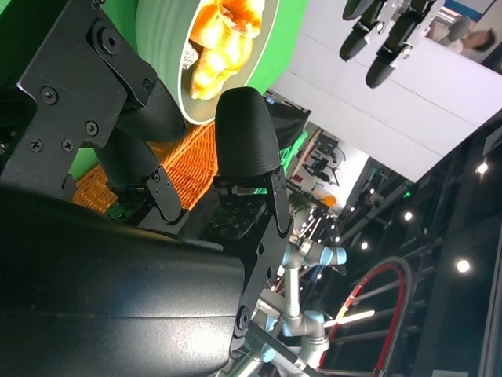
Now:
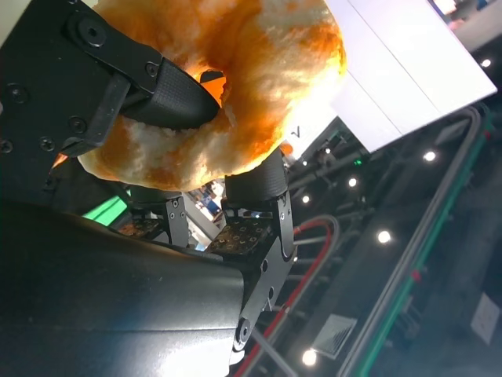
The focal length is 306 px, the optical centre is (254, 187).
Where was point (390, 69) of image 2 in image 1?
[406, 100]
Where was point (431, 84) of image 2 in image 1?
[452, 102]
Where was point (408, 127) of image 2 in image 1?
[445, 147]
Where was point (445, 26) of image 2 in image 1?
[445, 48]
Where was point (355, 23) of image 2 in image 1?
[359, 72]
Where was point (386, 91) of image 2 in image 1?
[410, 121]
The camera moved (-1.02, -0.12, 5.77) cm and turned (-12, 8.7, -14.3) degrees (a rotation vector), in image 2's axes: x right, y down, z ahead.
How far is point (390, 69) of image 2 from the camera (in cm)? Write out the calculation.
Same point in image 1: (406, 100)
Lens distortion: small
Corrected for the turn = (406, 100) rotated by (12, -8.7, 14.3) degrees = (385, 71)
Disparity in x = 385 - 390 = -5 px, too small to triangulate
Estimated depth ≈ 230.7 cm
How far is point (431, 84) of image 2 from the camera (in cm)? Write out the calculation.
Same point in image 1: (452, 102)
Lens distortion: small
Corrected for the turn = (452, 102) rotated by (12, -8.7, 14.3) degrees = (423, 86)
Disparity in x = 423 - 431 = -8 px, too small to triangulate
Estimated depth ≈ 221.1 cm
